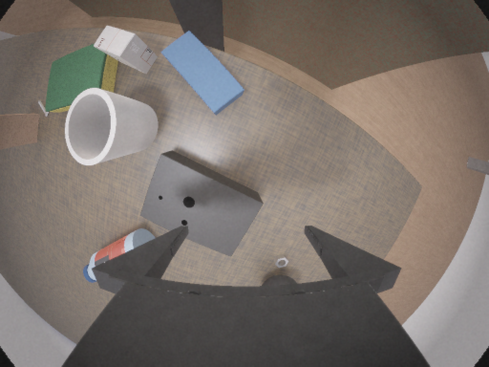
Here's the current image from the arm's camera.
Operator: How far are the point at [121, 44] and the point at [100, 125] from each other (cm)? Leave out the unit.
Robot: 7.9
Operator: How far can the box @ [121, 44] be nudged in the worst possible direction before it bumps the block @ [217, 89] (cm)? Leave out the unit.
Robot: 1.4
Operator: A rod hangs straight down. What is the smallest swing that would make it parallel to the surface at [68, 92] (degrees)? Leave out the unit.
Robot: 90
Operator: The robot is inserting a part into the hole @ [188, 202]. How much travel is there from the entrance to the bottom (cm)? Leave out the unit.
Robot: 2.0
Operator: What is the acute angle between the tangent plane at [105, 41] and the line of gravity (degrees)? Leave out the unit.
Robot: 90
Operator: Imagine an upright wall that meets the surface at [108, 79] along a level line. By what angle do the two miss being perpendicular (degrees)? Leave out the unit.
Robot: 89
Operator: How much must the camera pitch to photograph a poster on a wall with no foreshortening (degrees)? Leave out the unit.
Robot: 74
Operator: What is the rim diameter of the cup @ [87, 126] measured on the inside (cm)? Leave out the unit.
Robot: 4.8
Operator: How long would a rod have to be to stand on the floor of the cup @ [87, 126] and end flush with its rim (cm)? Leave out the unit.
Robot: 7.3
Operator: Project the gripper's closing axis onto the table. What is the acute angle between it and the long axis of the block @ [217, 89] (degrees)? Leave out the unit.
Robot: 52
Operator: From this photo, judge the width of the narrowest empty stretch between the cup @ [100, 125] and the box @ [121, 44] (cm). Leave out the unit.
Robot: 3.2
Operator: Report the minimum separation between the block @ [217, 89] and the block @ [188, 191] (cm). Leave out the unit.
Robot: 5.2
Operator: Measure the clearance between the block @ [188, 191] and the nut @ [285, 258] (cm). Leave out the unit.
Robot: 6.6
